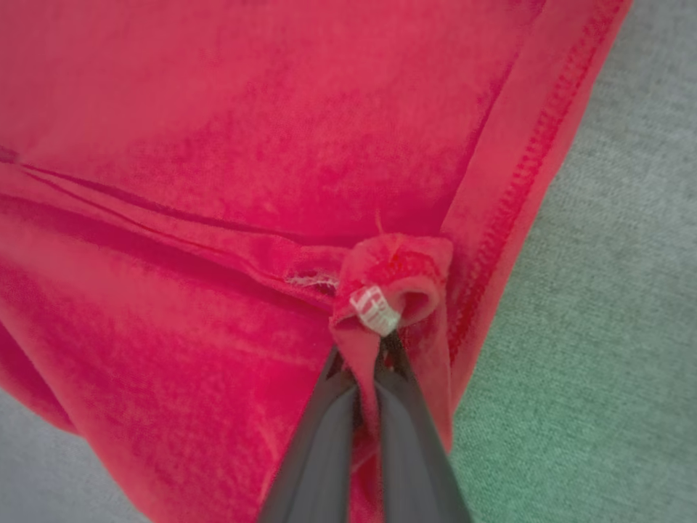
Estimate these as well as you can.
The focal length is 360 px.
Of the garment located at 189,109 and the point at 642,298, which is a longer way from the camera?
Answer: the garment located at 189,109
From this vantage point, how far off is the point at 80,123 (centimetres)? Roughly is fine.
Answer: Looks like 14 centimetres.
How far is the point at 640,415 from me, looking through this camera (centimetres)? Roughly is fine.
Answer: 10 centimetres.
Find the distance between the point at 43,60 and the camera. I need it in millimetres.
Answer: The camera is 148 millimetres from the point at 43,60.
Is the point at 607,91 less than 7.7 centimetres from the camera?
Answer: No.
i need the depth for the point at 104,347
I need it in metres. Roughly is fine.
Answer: It's roughly 0.14 metres from the lens.
